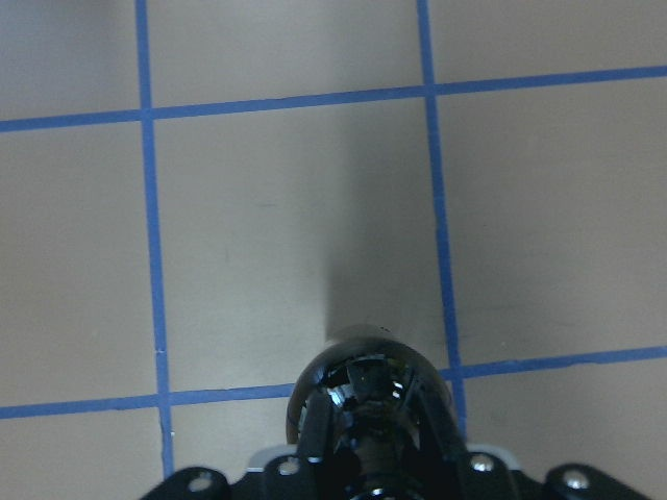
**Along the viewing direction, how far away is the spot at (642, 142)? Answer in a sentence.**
The spot at (642, 142) lies at roughly 16.3 inches from the camera.

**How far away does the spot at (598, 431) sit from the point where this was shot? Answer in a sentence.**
The camera sees the spot at (598, 431) at a depth of 15.9 inches.

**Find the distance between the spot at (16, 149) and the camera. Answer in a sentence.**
The spot at (16, 149) has a depth from the camera of 15.9 inches.

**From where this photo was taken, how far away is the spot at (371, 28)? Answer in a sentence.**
Measured from the camera, the spot at (371, 28) is 16.3 inches away.

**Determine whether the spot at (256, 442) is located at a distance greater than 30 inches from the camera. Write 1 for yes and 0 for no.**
0

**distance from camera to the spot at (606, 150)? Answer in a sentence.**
The estimated depth of the spot at (606, 150) from the camera is 16.3 inches.

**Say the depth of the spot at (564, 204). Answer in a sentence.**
The distance between the camera and the spot at (564, 204) comes out to 16.2 inches.

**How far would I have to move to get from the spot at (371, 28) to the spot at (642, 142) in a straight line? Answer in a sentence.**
The Euclidean distance from the spot at (371, 28) to the spot at (642, 142) measures 10.0 inches.

